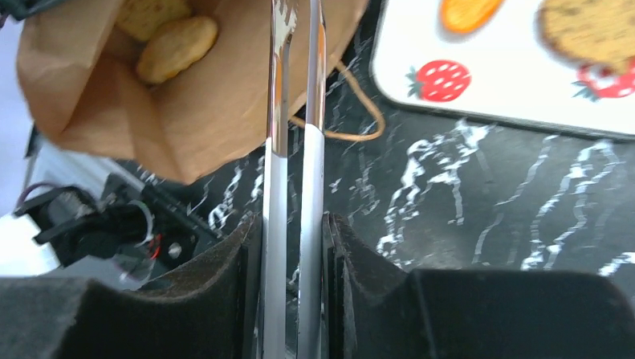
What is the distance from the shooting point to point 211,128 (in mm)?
379

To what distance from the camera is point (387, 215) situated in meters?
0.368

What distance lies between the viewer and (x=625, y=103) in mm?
281

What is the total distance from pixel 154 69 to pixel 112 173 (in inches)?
9.40

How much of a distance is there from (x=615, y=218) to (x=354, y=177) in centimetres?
23.0

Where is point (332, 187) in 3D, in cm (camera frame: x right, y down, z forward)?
(1.7, 0.9, 39.3)

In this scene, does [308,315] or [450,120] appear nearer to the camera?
[308,315]

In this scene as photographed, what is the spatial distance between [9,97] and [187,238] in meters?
0.399

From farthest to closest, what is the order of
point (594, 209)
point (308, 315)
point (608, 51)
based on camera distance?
point (594, 209) → point (608, 51) → point (308, 315)

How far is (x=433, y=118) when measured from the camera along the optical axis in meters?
0.346

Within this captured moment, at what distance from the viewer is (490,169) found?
0.327 meters

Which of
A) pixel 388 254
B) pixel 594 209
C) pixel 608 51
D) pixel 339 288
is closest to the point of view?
pixel 339 288

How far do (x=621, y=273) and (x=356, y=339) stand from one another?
33.8 cm

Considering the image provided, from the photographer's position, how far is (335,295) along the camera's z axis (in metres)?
0.099

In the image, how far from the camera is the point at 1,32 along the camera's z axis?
511 mm

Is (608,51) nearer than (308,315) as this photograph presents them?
No

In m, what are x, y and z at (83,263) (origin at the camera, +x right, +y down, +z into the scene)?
(-0.396, 0.143, 0.579)

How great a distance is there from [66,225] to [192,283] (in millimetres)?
397

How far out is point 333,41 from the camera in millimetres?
339

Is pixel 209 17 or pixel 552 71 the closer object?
pixel 552 71

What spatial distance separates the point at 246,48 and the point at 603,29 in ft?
1.036

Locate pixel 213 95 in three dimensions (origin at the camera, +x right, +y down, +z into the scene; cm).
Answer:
(-11.5, -9.4, 38.6)

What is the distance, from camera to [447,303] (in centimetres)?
3.3
